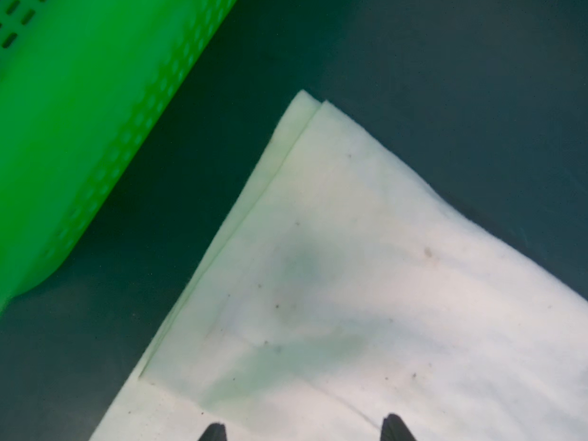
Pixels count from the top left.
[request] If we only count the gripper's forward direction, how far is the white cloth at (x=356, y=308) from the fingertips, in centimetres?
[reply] 5.9 cm
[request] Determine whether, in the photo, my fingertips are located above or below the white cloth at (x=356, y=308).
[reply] Below
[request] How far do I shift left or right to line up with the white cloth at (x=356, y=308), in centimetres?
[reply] Right 2.9 cm
